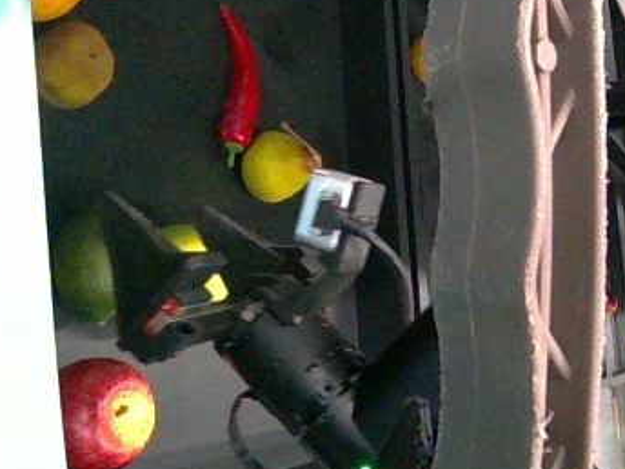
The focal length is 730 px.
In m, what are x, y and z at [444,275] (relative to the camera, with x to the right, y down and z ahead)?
(0.012, 0.004, 0.067)

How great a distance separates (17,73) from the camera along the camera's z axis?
0.24 m

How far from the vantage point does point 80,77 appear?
0.55 m

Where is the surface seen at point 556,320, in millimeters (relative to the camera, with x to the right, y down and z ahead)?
(23, 8, 66)

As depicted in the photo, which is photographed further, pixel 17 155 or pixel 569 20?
pixel 17 155

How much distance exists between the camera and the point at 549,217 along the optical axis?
6.5 centimetres

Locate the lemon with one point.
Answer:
(186,239)

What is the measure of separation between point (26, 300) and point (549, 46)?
0.22 m

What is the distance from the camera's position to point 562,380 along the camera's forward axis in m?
0.07

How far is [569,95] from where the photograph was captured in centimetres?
6.6

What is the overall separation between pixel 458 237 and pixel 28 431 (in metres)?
0.21

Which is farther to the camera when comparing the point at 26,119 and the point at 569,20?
the point at 26,119

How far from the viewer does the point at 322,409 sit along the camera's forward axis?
1.233 ft

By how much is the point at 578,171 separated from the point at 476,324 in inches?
0.69

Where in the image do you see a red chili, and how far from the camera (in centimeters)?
[238,80], 75.2 centimeters

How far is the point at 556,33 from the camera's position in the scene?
6.6 centimetres

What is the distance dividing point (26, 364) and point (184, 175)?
447 millimetres

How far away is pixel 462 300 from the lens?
2.58 inches

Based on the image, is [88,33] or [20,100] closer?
[20,100]
